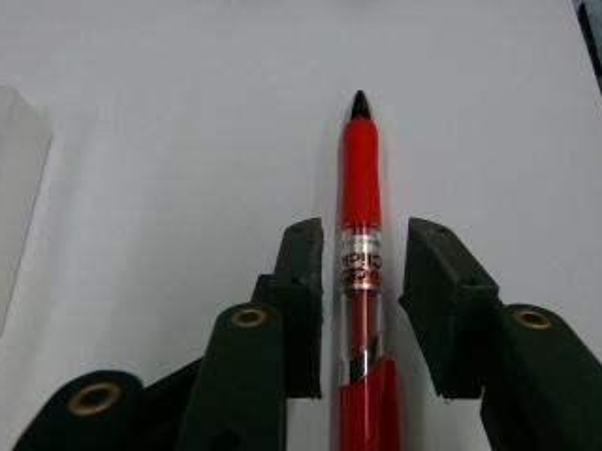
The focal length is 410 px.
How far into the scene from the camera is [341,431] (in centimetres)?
9.4

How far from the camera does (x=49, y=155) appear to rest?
0.144m

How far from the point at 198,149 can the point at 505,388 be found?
4.58 inches

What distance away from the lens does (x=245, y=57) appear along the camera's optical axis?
6.35 inches

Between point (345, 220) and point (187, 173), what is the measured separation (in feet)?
0.186

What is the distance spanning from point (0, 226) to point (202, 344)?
67 millimetres

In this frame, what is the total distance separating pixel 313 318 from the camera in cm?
7.5

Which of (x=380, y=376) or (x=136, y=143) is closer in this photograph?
(x=380, y=376)

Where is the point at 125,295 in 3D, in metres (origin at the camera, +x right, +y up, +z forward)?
(-0.050, -0.020, 0.120)

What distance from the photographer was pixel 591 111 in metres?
0.141

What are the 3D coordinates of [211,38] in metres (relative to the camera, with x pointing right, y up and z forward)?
(-0.036, 0.076, 0.167)

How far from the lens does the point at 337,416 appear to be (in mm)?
102

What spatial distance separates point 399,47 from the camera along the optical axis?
160 millimetres

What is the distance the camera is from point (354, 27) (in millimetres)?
166

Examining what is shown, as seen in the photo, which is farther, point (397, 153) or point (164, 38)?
point (164, 38)

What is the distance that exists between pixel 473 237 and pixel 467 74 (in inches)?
2.75

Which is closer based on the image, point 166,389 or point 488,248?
point 166,389

